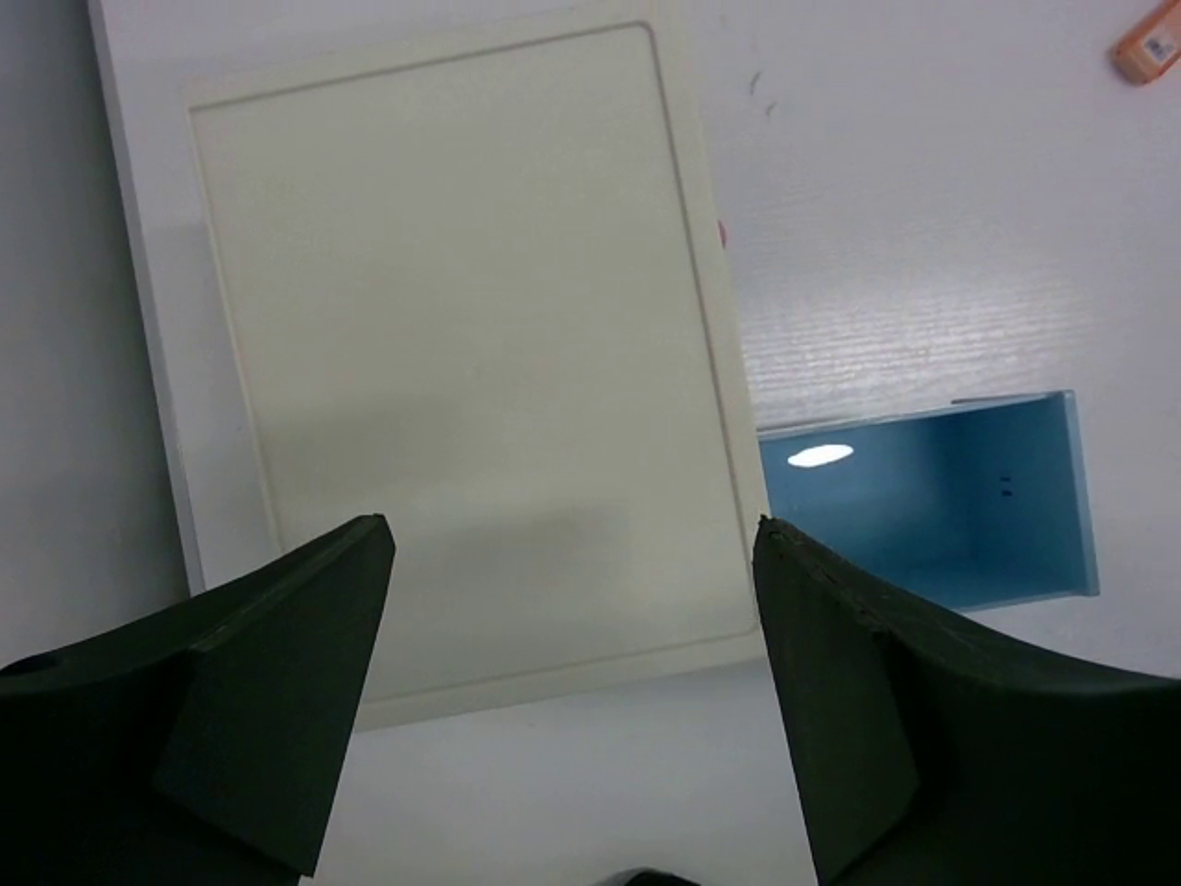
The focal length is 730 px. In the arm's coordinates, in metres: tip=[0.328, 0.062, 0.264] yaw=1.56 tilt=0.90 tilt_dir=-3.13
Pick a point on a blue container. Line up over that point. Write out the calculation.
Blue container: pixel (956, 502)
Where the gripper would land: (586, 505)
Gap right in the picture ≈ 0.163 m
Gap up in the picture ≈ -0.006 m
Picture right, in the arm's axes = (cos(yaw), sin(yaw)) = (cos(1.56), sin(1.56)) = (0.011, 1.000)
Picture up, in the arm's axes = (-sin(yaw), cos(yaw)) = (-1.000, 0.011)
Move = gap right × picture right + gap up × picture up = 0.163 × (0.011, 1.000) + (-0.006) × (-1.000, 0.011) = (0.008, 0.163) m
Goal = tip + move = (0.328, 0.062) + (0.008, 0.163) = (0.336, 0.225) m
Length of the move = √(0.008² + 0.163²) = 0.163 m
Lined up before the move (within 0.02 m)? 0.163 ≥ 0.02, so no
